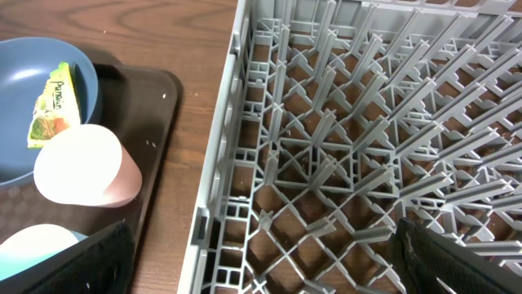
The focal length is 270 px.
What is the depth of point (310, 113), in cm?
34.9
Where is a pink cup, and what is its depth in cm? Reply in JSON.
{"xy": [87, 175], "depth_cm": 23.5}
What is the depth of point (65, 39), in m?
0.408
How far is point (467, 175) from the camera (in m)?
0.307
